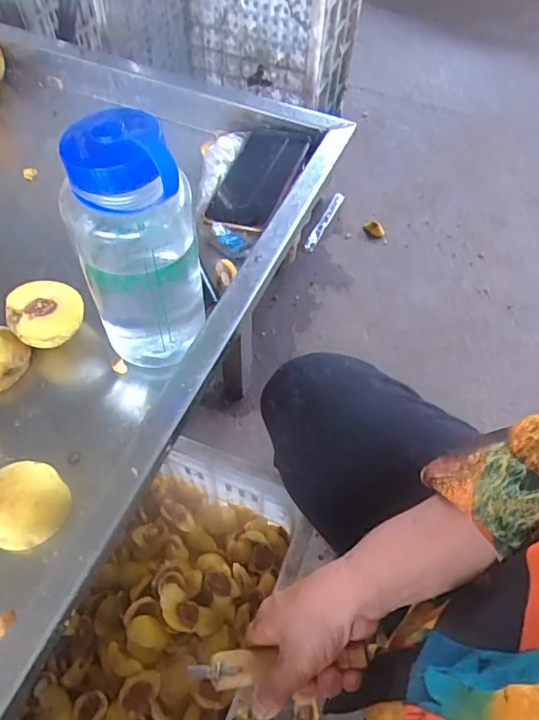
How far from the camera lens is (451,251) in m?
1.134

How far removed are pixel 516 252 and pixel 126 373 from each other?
0.959 m

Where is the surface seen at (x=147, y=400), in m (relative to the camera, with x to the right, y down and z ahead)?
(-0.110, 0.036, 0.465)

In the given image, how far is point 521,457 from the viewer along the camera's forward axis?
13.05 inches

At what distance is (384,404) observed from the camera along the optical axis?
1.550ft

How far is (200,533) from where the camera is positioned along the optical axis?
637 mm

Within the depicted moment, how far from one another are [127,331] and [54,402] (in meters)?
0.093

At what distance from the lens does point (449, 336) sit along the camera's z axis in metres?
1.003

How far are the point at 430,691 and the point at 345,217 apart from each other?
101.3 cm

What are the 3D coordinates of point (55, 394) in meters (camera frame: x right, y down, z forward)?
(-0.193, 0.031, 0.466)

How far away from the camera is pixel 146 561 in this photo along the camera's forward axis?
0.605m

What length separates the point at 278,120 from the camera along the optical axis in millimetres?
612

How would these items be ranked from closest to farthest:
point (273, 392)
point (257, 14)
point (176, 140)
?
point (273, 392), point (176, 140), point (257, 14)

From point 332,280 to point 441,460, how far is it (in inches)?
27.80

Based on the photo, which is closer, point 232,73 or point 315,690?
point 315,690

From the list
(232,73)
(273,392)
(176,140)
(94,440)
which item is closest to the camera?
(94,440)

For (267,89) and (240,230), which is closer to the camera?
(240,230)

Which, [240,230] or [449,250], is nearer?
[240,230]

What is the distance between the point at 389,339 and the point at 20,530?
753mm

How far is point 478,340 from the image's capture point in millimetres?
1000

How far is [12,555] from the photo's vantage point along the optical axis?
38.9 centimetres

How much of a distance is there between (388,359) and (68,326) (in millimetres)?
651

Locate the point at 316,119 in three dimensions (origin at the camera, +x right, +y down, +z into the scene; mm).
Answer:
(55, -283, 607)
